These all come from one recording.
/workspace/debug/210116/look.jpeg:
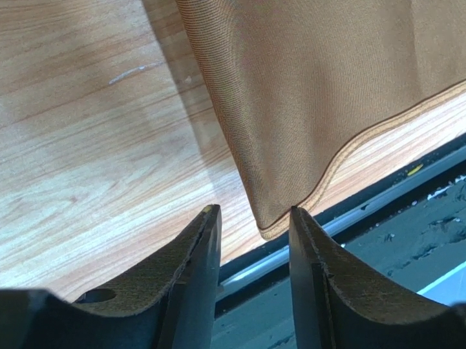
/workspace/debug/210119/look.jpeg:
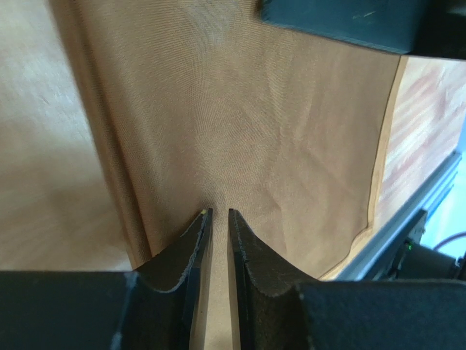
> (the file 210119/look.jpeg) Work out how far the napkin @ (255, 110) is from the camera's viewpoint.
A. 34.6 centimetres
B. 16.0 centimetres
B
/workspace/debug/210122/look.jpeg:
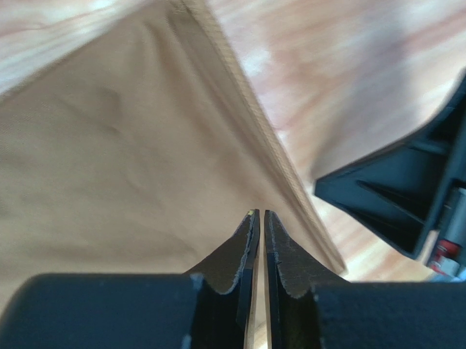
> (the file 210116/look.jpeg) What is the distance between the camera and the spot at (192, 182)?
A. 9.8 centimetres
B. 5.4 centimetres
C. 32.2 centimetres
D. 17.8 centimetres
D
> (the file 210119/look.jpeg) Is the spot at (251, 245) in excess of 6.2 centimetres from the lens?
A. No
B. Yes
B
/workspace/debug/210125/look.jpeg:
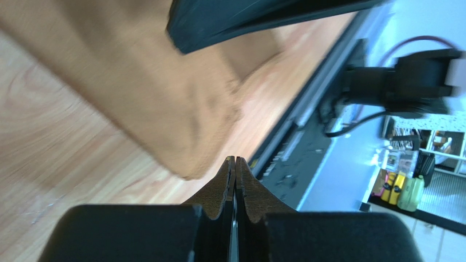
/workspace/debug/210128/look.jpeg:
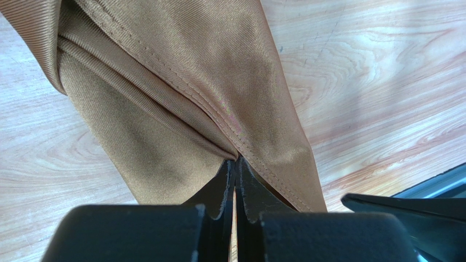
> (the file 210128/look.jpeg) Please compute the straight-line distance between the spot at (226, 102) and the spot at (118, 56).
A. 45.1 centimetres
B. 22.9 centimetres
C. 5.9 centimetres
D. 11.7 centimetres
C
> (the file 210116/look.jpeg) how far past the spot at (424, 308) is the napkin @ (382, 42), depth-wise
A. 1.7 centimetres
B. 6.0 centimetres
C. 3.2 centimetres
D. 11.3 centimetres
D
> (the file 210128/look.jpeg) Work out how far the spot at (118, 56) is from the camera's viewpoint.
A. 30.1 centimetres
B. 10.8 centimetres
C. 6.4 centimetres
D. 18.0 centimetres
B
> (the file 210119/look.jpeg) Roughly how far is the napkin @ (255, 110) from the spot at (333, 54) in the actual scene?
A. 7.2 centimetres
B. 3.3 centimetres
A
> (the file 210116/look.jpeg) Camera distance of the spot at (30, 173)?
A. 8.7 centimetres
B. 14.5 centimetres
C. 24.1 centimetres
B
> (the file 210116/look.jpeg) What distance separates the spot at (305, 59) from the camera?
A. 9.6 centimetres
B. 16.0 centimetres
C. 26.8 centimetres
B
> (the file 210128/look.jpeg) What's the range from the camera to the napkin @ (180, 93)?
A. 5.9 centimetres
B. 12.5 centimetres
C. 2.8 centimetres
B
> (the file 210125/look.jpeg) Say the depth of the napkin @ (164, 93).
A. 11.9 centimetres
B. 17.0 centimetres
B
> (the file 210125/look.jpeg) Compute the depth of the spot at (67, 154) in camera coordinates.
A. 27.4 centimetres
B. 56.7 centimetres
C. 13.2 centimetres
C
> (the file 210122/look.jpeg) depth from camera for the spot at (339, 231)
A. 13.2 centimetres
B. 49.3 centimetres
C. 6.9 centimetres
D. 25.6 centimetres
D
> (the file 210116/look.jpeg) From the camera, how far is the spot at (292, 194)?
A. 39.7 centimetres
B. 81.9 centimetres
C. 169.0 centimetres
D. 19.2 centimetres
D
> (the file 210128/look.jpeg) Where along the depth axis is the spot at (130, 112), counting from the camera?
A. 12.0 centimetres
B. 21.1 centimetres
A
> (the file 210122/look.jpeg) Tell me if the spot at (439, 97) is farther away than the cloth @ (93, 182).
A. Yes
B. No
A
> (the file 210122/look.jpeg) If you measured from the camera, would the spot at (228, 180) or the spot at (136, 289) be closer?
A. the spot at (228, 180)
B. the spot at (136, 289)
B
